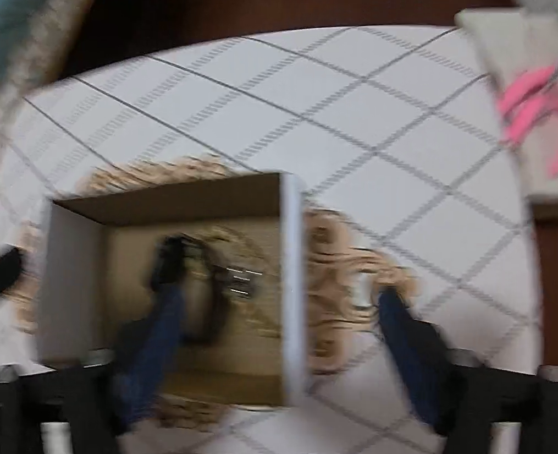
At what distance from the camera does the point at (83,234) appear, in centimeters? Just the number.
23.8
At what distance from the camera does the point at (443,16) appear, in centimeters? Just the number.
75.8
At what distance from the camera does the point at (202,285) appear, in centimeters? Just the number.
23.6
